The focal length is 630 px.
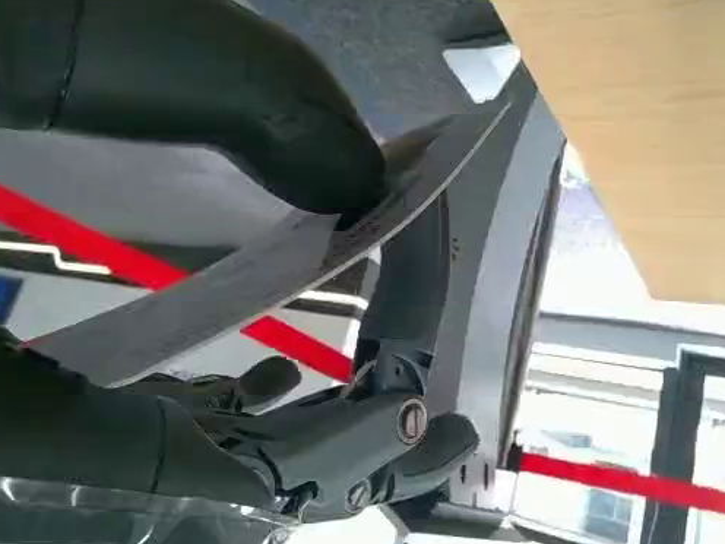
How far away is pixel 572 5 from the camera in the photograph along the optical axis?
0.244m

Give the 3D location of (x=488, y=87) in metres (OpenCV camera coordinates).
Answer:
(0.304, -0.446, 1.510)

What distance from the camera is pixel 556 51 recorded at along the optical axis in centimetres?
27.2

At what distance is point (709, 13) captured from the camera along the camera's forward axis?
0.232m

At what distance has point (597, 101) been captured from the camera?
0.976 feet

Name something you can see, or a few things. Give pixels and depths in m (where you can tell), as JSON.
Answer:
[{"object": "thin grey card", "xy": [260, 275]}, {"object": "table", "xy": [655, 78], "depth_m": 0.272}]

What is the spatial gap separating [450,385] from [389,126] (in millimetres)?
992

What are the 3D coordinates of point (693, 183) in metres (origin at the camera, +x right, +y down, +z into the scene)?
(0.181, -0.049, 0.342)

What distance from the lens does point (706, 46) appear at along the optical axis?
0.247 metres

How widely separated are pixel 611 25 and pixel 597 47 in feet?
0.046

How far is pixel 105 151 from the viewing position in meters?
2.706

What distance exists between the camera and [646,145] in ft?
1.049

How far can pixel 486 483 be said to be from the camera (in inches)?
47.35
